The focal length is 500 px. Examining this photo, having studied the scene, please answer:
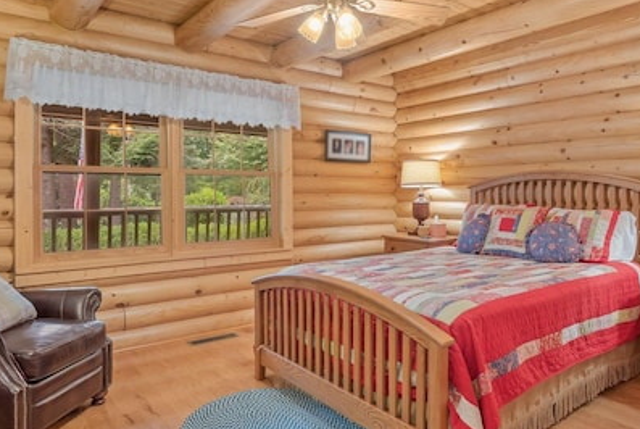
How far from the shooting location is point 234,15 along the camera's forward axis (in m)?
3.42

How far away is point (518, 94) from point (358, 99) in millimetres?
1753

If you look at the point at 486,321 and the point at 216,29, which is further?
the point at 216,29

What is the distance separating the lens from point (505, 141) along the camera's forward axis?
175 inches

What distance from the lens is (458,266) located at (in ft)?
10.5

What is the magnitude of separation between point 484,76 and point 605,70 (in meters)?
1.16

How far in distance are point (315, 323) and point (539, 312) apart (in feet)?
4.00

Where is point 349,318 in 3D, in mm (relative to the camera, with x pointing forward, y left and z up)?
(2587, -159, -530)

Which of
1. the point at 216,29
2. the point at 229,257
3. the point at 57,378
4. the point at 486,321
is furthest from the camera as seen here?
the point at 229,257

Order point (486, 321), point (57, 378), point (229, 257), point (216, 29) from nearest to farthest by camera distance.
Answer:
point (486, 321), point (57, 378), point (216, 29), point (229, 257)

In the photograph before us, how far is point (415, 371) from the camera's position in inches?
86.1

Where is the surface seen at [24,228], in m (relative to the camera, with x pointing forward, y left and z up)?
(3.77, 1.99, -0.08)

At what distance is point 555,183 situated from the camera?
3.99 m

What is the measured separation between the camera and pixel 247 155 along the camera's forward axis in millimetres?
4853

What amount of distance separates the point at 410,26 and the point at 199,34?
161 cm

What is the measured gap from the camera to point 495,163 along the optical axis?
14.9 feet

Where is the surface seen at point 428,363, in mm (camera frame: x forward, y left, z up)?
(2108, -466, -634)

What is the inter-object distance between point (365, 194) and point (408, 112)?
3.46ft

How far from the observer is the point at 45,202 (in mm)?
4020

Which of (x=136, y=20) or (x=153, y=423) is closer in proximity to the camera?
(x=153, y=423)

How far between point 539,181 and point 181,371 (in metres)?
3.16

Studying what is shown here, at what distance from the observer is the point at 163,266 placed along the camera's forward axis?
4299 millimetres

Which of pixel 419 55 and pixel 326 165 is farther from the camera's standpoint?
pixel 326 165
